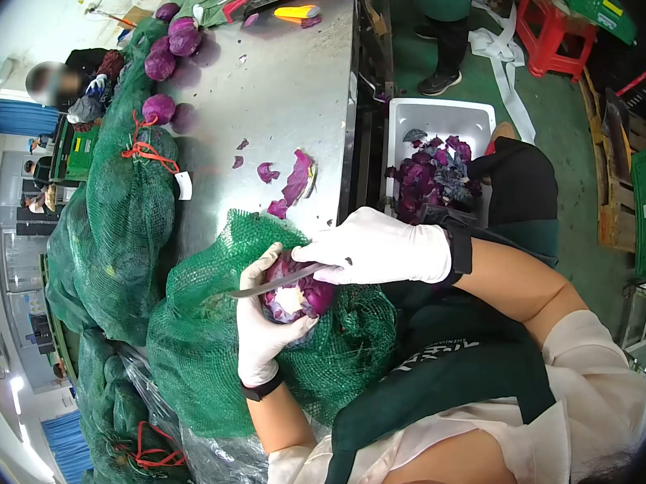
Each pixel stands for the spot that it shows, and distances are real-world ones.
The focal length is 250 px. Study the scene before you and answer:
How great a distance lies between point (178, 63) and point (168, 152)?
404 mm

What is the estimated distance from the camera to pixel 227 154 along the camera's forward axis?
18.79 inches

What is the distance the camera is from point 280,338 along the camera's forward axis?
28.3 cm

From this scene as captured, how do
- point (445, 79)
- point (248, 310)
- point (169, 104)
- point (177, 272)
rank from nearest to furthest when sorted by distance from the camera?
point (248, 310), point (177, 272), point (169, 104), point (445, 79)

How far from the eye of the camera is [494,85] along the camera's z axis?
2.961 feet

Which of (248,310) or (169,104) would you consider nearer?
(248,310)

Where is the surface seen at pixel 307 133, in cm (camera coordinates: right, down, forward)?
(-2.5, -18.4, 40.3)

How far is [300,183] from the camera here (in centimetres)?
40.8

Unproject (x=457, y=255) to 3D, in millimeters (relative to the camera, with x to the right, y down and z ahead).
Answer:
(128, 14, 217)

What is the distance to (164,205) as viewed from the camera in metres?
0.493

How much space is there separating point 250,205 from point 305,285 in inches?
9.20

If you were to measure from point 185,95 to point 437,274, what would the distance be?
0.757 meters

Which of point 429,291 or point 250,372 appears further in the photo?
point 429,291

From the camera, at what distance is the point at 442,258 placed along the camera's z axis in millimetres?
224

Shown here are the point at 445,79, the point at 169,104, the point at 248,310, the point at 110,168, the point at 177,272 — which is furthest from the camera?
the point at 445,79

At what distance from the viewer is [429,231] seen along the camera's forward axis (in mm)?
236

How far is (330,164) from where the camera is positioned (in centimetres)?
39.2

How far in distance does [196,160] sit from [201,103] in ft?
0.532

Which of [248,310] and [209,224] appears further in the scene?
[209,224]

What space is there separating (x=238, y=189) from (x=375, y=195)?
656mm

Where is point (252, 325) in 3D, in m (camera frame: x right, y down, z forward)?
(-0.086, 0.104, 0.290)

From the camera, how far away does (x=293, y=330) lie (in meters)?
0.285

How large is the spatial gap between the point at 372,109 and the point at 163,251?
949 millimetres
